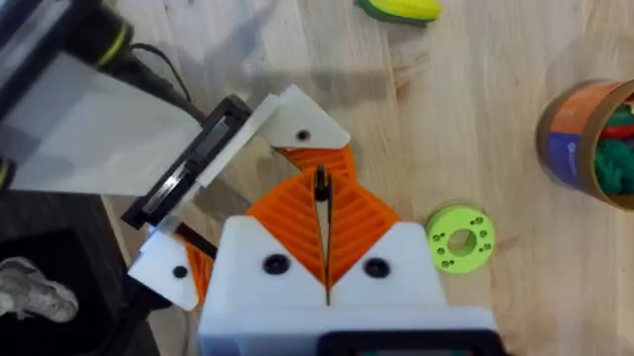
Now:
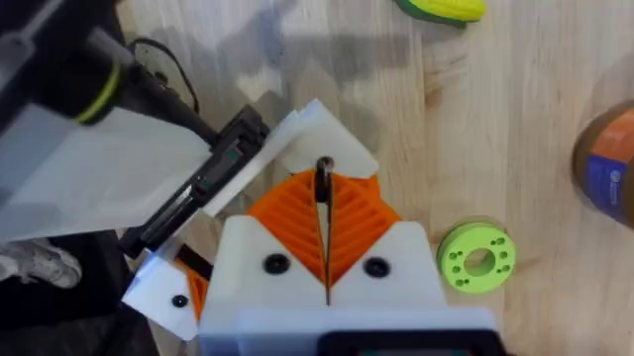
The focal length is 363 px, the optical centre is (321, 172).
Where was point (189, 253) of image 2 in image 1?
[188, 231]
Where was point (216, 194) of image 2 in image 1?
[208, 164]
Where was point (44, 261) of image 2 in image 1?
[39, 295]
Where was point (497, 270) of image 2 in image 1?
[479, 249]
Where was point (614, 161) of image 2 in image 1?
[570, 134]
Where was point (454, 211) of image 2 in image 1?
[433, 195]
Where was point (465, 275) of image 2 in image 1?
[449, 256]
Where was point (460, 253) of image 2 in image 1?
[442, 235]
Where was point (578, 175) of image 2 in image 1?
[543, 154]
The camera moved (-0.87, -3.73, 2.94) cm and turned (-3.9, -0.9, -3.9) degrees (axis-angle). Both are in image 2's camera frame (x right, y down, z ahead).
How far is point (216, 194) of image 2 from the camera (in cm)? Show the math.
Same point in image 1: (208, 164)
Lens distortion: small
Without the rotation = (208, 164) rotated by (3.9, 0.9, 3.9) degrees = (215, 132)
Shift in y = 132 - 194 = -62 px
Pixels from centre = 132 - 172 = -40 px
Depth = (focal length × move down - pixels from centre × move ahead) / shift = (363 × (-3.73) - (-40) × 2.94) / (-62) = (-1353.99 - (-117.6)) / (-62) = -1236.39 / (-62) = 19.9 cm
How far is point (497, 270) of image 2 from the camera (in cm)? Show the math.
Same point in image 1: (479, 249)
Lens distortion: small
Without the rotation = (479, 249) rotated by (3.9, 0.9, 3.9) degrees = (479, 235)
Shift in y = 235 - 270 = -35 px
Pixels from centre = 235 - 172 = 63 px
Depth = (focal length × move down - pixels from centre × move ahead) / shift = (363 × (-3.73) - 63 × 2.94) / (-35) = (-1353.99 - 185.22) / (-35) = -1539.21 / (-35) = 44.0 cm
